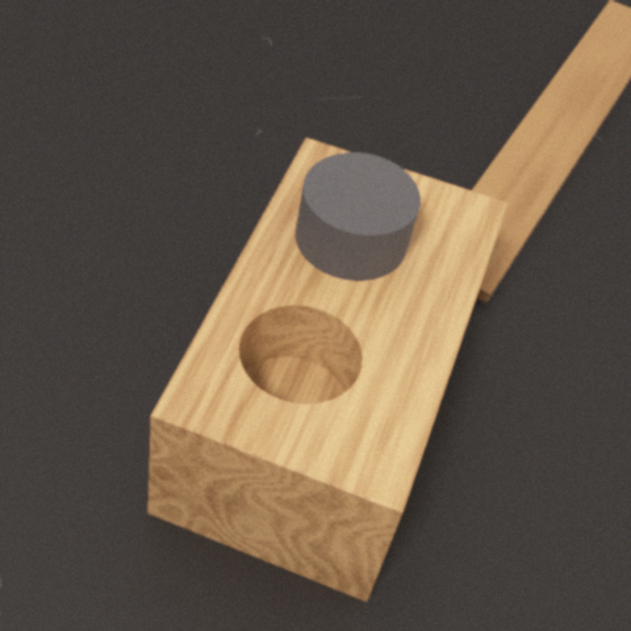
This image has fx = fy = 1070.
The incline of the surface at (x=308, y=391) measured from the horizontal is 0°.
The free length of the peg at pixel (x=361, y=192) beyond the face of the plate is 1.6 centimetres.
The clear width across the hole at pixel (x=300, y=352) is 2.8 centimetres.
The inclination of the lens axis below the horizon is 49°.
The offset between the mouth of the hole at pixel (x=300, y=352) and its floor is 2.0 centimetres.
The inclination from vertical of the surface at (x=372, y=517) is 0°.
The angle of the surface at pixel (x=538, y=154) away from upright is 90°.
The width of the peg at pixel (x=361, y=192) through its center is 2.8 centimetres.
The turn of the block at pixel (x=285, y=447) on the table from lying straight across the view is 71°.
